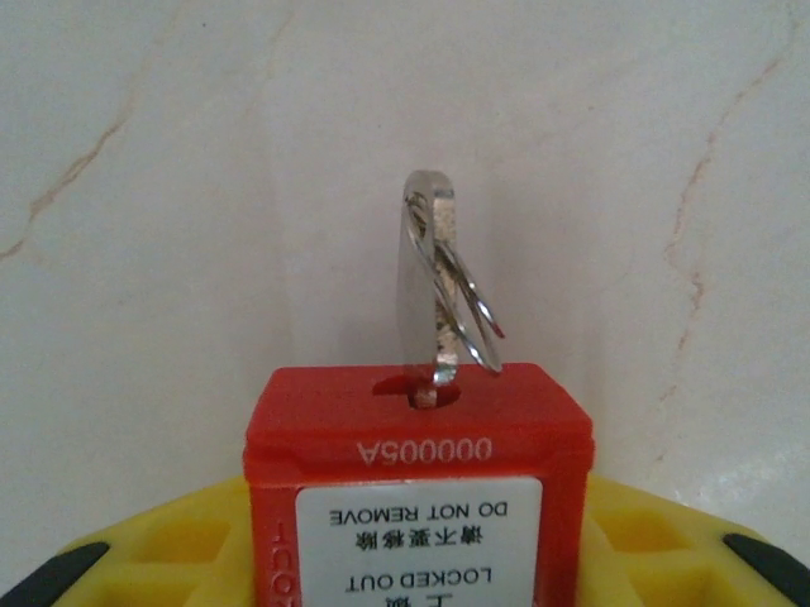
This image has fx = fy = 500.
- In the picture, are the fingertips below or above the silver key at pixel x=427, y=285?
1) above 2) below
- 2
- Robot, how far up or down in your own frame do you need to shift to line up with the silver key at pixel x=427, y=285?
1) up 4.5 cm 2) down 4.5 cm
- 1
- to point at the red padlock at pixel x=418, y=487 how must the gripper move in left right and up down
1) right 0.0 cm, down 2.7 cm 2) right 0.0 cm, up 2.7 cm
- 2
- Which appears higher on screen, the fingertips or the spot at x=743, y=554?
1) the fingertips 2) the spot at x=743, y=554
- 1
